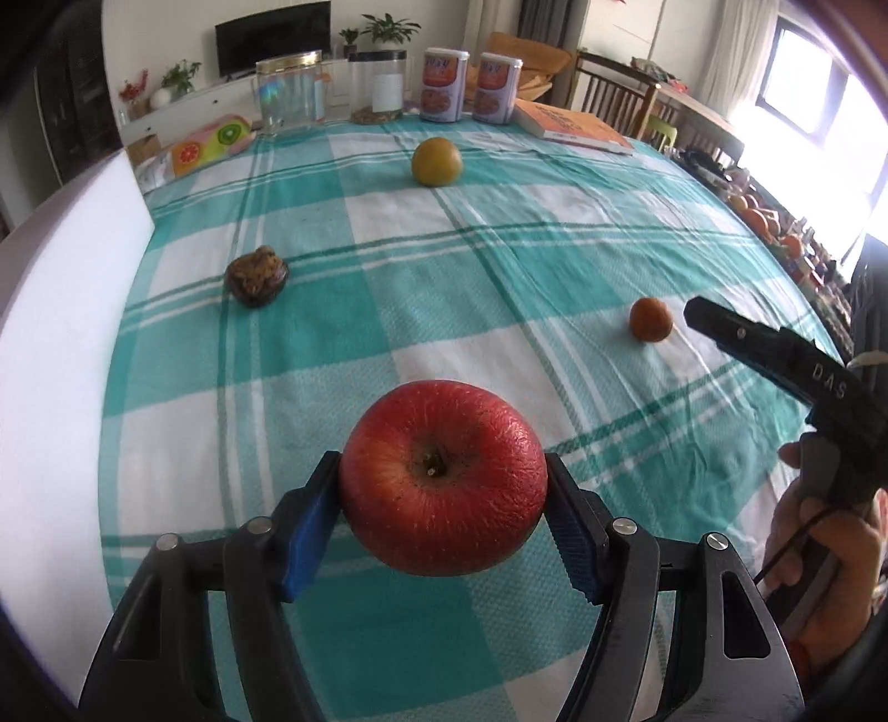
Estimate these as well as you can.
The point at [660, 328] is 1.8 centimetres above the table.
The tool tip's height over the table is 2.3 centimetres.
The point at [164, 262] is 0.0 centimetres above the table.
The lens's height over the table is 15.1 centimetres.
